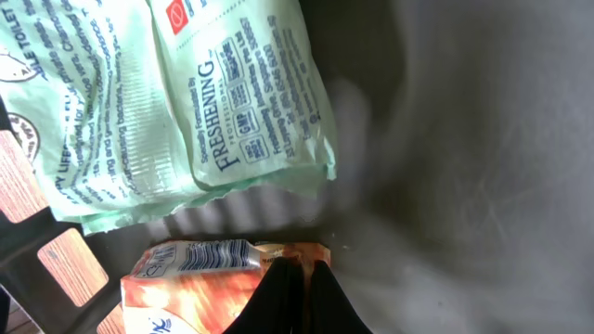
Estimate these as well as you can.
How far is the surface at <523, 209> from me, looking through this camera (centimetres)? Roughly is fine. The surface at <523, 209> sits about 8cm away.
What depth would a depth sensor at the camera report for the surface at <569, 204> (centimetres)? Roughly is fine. It's roughly 8cm from the lens.
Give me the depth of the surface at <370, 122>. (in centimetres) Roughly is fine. Roughly 8cm.
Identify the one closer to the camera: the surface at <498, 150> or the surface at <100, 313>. That's the surface at <498, 150>.
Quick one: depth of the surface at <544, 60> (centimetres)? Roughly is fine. Somewhere near 6cm.
